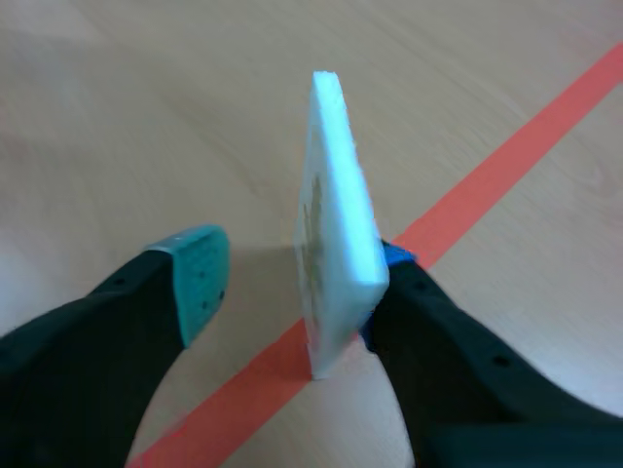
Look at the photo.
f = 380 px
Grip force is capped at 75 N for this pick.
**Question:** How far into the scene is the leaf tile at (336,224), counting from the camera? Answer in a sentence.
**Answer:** From the lens, the leaf tile at (336,224) is about 6.5 cm away.

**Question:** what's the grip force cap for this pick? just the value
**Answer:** 75 N

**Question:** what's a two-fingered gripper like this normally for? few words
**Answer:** grasping and holding objects

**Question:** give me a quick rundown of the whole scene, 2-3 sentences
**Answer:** A thin, pale, tile-like piece stands on edge between two dark gripper fingers, with a brownish marking on its left face. The left finger has a teal tip and there's a bit of blue by the right one. Below is a light wood-look surface with a red stripe running diagonally across it.

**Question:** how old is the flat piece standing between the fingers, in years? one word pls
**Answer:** Unknown

